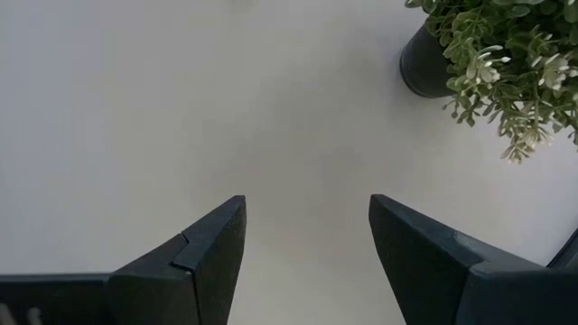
How far away does point (169, 181) sit from the point where this was shot? Give it in centimeters. Roughly is fine. 26 centimetres
Can you estimate how far the potted plant located at (488, 62) is from point (359, 226)? Give it in centimeters. Roughly is fine. 18 centimetres
which is nearer, point (359, 226) or the potted plant located at (488, 62) The potted plant located at (488, 62)
How far back from the lens is point (544, 158)? Give it in centimeters. Roughly is fine. 30 centimetres
distance from camera to point (254, 41)? Give it in centimeters. Roughly is fine. 27 centimetres
